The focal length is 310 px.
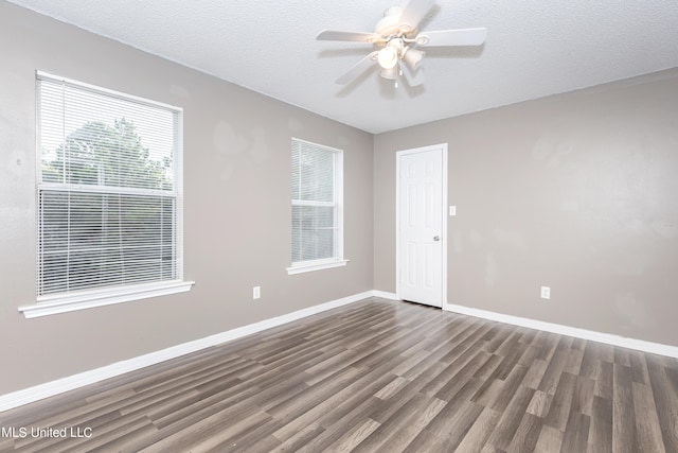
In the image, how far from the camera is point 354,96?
339 centimetres

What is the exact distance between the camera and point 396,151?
4637mm

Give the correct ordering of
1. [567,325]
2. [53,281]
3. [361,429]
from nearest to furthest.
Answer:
1. [361,429]
2. [53,281]
3. [567,325]

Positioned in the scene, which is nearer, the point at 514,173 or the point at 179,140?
the point at 179,140

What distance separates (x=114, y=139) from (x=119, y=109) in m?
0.24

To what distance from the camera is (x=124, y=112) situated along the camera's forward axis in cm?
247

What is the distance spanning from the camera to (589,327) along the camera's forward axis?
10.3ft

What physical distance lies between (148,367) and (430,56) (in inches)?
134

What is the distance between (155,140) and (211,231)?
90 cm

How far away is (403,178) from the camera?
15.0 feet

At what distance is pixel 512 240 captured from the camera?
362 cm

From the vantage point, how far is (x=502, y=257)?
12.1 ft

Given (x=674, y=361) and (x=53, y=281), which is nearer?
(x=53, y=281)

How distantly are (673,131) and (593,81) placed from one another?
79 cm

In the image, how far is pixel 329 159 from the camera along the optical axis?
4.34 metres

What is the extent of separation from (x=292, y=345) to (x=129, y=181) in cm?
198

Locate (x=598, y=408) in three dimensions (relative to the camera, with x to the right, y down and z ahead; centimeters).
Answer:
(164, 115, 198)

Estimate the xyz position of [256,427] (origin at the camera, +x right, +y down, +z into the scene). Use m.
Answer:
(-0.47, 1.15, 1.80)

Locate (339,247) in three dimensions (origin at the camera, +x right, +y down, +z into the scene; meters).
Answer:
(0.01, 0.30, 4.42)

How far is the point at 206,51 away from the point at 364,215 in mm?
2953

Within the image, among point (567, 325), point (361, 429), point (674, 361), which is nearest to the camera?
point (361, 429)

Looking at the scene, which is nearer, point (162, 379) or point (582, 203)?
point (162, 379)

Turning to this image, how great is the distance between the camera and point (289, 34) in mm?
2299
